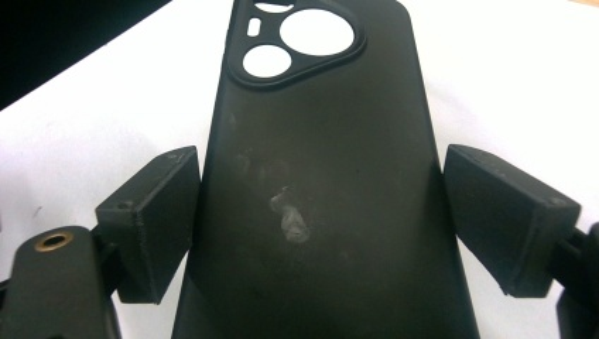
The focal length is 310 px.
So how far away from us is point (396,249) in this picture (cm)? roughly 8.6 cm
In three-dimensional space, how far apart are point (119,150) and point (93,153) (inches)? roughly 0.9 in
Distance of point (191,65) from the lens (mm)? roughly 269 mm
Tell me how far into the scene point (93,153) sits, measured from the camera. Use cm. roughly 23.8 cm
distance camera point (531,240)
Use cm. roughly 6.8 cm
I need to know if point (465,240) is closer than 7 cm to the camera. no
